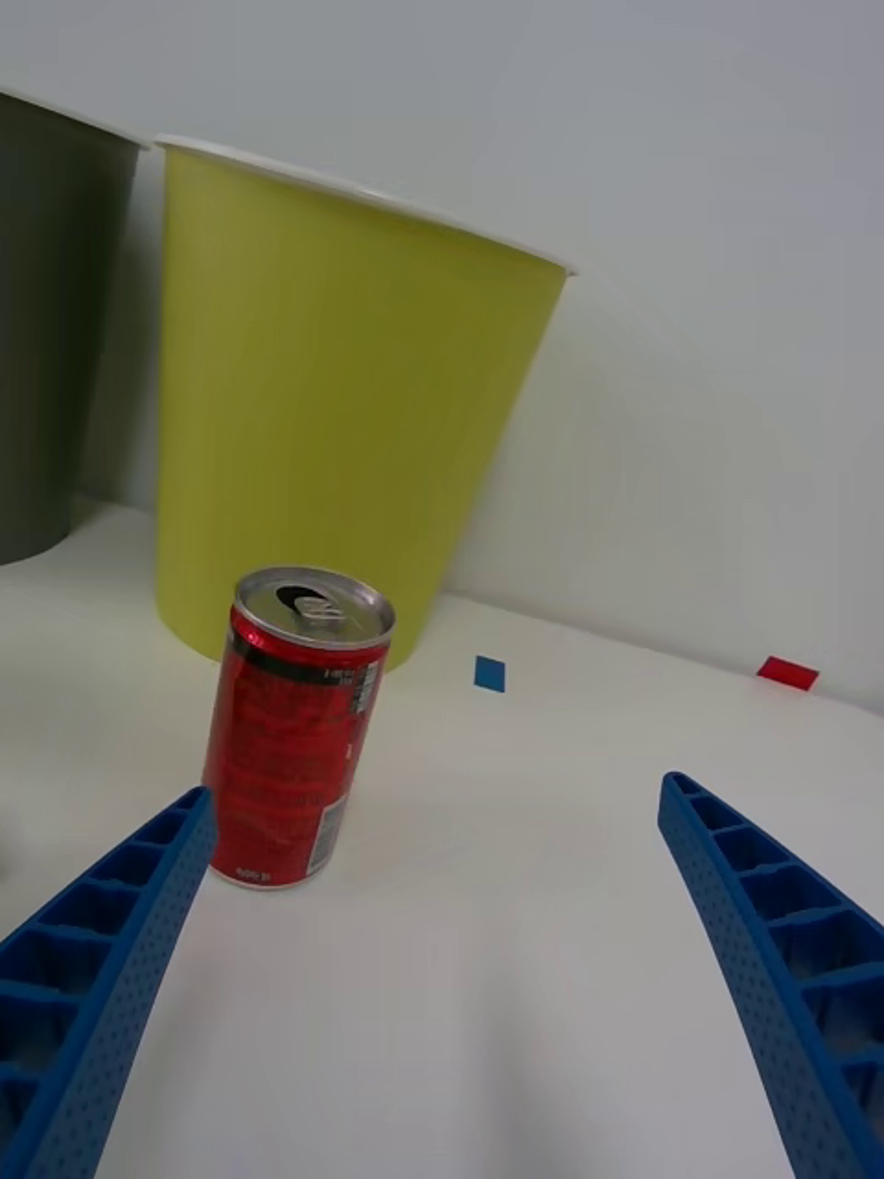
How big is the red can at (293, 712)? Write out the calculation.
Actual span ≈ 11.2 cm
Endpoints: (259, 887), (322, 570)
Apparent span = sqrt((322 - 259)^2 + (887 - 570)^2) = 323 px
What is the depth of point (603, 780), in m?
0.376
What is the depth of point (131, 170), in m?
0.371
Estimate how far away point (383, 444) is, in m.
0.326
